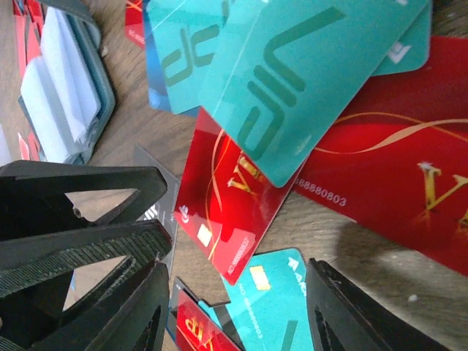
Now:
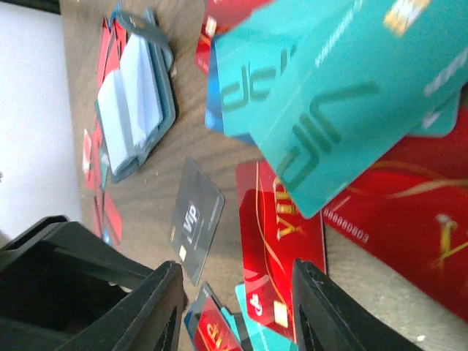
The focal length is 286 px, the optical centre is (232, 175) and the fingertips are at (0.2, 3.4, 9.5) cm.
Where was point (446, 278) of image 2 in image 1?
[433, 230]
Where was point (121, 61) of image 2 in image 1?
[41, 45]
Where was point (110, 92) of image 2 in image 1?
[35, 85]
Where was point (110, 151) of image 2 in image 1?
[47, 152]
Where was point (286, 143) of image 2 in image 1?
[243, 105]
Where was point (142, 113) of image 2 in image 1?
[77, 102]
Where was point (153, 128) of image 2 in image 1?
[92, 118]
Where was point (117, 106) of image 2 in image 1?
[46, 99]
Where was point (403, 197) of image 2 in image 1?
[378, 148]
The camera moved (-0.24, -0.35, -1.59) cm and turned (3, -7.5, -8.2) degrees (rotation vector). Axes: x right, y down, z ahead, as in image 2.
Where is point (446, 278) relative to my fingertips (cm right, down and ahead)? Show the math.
In image 1: (433, 230)
Lens distortion: small
With the camera's turn undone = (433, 230) rotated by (-3, 7.5, 8.2) degrees = (486, 287)
Shift in x = 486 − 446 = 40 px
Pixels from centre = 486 − 232 = 254 px
Depth = (focal length × move right − pixels from centre × move ahead) ÷ shift = (286 × (-0.24) − 254 × (-1.59)) ÷ 40 = (-68.64 − (-403.86)) ÷ 40 = 335.22 ÷ 40 = 8.4 cm
Right of the camera = (x − centre x) × depth ÷ focal length = (446 − 232) × 8.4 ÷ 286 = 6.3 cm
Down from the camera = (y − centre y) × depth ÷ focal length = (278 − 175) × 8.4 ÷ 286 = 3.0 cm
From the fingertips = (right, down, depth) − fingertips = (6.3, 3.0, 8.4) − (0.2, 3.4, 9.5) = (6.1, -0.4, -1.1) cm
Between the fingers? no
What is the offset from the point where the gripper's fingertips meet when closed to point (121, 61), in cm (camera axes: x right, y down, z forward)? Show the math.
In image 1: (41, 45)
Lens distortion: small
With the camera's turn undone = (41, 45) rotated by (-3, 7.5, 8.2) degrees = (112, 50)
Shift in y = 50 − 61 = -11 px
Pixels from centre = 50 − 175 = -125 px
Depth = (focal length × move down − pixels from centre × move ahead) ÷ shift = (286 × (-0.35) − (-125) × (-1.59)) ÷ (-11) = (-100.1 − 198.75) ÷ (-11) = -298.85 ÷ (-11) = 27.2 cm
Right of the camera ≈ -10.7 cm
Down from the camera ≈ -10.9 cm
From the fingertips = (right, down, depth) − fingertips = (-10.7, -10.9, 27.2) − (0.2, 3.4, 9.5) = (-10.9, -14.3, 17.7) cm
Between the fingers? no
